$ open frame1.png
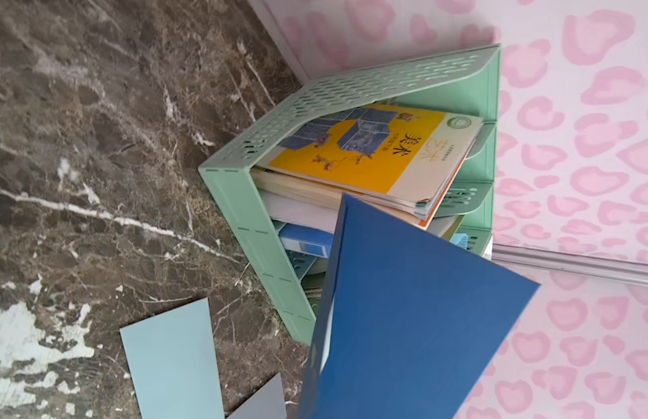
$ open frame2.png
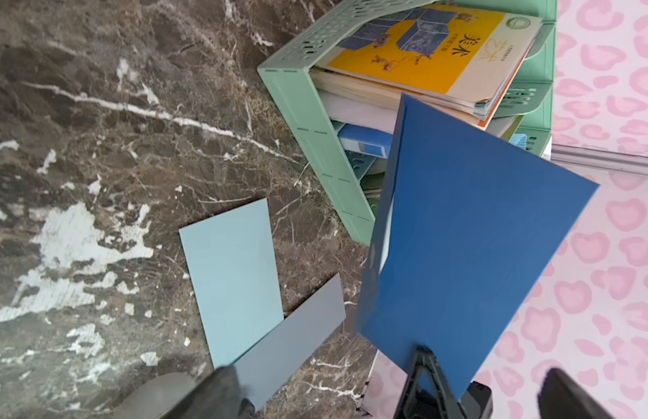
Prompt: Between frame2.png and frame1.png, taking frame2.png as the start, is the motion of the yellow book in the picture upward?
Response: no

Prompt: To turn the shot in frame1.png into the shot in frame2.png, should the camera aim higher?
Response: no

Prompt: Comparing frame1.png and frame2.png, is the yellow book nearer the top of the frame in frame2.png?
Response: yes

